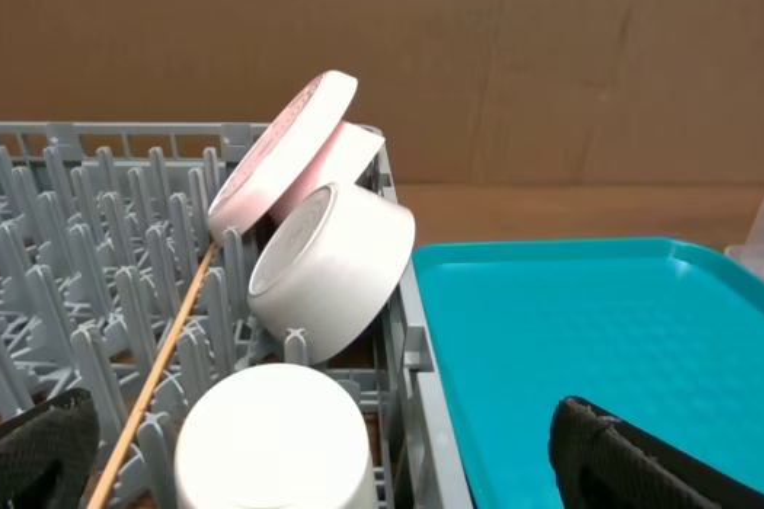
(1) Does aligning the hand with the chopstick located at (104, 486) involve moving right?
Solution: nope
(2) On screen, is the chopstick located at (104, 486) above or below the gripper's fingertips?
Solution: below
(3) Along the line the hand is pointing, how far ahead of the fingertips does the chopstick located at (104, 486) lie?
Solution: 0.080 metres
